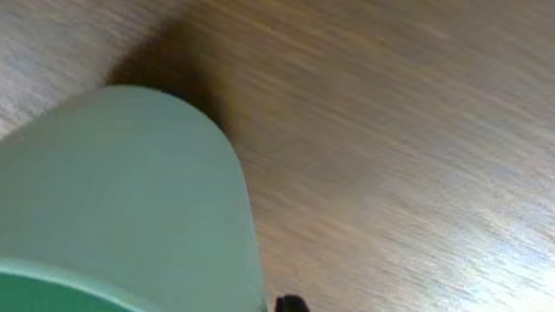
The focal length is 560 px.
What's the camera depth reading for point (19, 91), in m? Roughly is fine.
0.15 meters

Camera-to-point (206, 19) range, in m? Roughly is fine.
0.13 meters

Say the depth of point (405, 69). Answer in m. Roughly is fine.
0.13 meters

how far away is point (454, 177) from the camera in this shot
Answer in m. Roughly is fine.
0.14 meters

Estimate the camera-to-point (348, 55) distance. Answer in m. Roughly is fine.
0.13 meters

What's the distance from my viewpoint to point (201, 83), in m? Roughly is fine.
0.14 meters

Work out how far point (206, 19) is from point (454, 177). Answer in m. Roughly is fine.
0.07 meters

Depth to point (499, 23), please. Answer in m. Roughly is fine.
0.12 meters

